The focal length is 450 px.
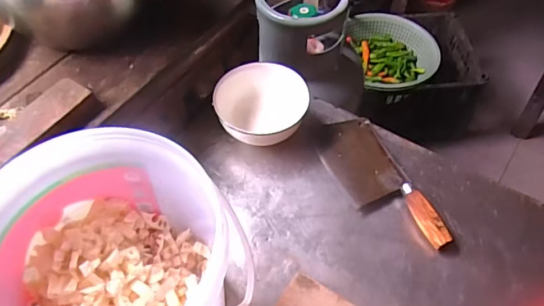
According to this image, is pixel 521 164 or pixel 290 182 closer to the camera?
pixel 290 182

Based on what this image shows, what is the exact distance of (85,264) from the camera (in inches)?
19.51

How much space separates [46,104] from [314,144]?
38.9 centimetres

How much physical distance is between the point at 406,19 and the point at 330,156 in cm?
91.2

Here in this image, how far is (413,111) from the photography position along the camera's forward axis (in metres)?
1.37

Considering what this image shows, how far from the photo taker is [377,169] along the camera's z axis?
0.68 meters

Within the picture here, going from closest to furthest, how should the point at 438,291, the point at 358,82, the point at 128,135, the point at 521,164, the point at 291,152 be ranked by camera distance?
the point at 128,135 → the point at 438,291 → the point at 291,152 → the point at 358,82 → the point at 521,164

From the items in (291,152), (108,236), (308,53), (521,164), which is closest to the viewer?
(108,236)

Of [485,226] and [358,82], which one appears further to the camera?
[358,82]

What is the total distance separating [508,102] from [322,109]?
3.549ft

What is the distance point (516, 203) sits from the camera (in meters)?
0.66

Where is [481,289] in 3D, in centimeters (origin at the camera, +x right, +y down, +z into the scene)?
(27.5, 18.0, 59.0)

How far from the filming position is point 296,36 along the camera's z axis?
887mm

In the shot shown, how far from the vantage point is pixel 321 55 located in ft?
3.09

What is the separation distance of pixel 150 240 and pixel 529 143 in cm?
135.9

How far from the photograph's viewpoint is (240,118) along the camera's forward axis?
0.73 metres

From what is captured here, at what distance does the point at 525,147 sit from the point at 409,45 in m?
0.50

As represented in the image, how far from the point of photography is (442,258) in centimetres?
61.5

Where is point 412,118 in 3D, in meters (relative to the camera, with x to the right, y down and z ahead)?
(0.430, -0.104, 1.375)

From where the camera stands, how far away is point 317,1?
1.06m

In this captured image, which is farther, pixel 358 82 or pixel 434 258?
pixel 358 82

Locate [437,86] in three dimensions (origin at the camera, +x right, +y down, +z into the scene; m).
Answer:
(0.501, -0.202, 1.362)

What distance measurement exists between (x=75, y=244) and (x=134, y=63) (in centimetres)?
28.3
